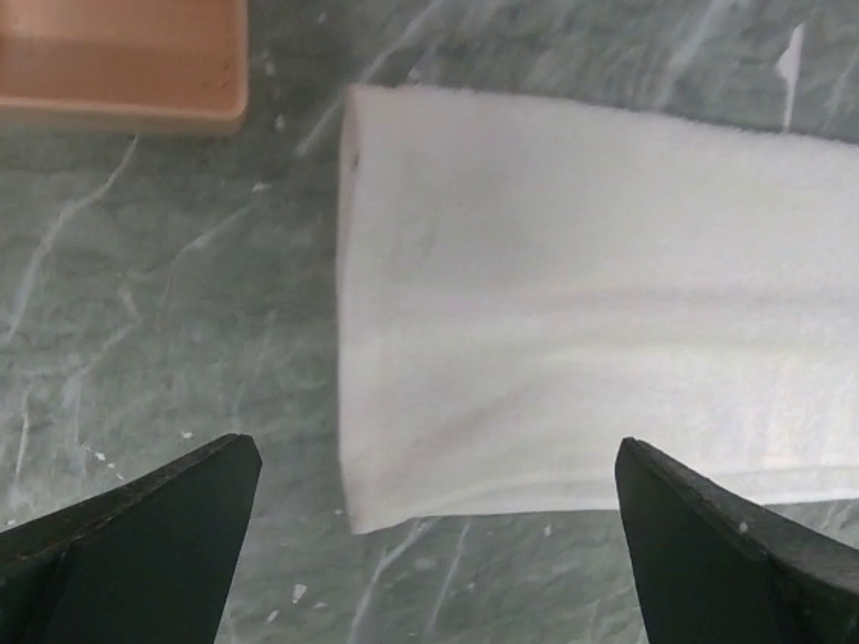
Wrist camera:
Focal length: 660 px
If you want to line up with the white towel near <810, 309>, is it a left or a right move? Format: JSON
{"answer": "right"}
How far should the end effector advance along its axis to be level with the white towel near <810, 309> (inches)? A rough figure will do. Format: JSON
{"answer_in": 5}
